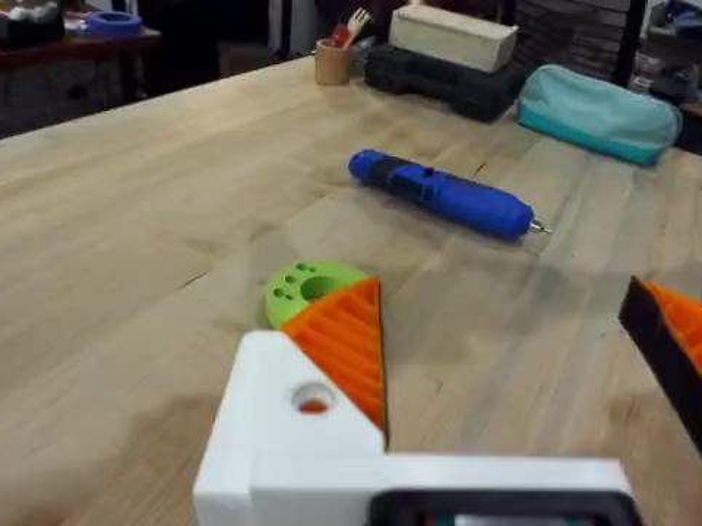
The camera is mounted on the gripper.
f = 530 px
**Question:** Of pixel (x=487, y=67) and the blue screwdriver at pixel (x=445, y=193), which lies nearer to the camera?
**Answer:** blue screwdriver at pixel (x=445, y=193)

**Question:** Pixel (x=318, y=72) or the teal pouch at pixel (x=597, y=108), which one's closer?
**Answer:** teal pouch at pixel (x=597, y=108)

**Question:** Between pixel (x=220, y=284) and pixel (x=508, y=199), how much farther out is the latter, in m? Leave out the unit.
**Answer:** 0.088

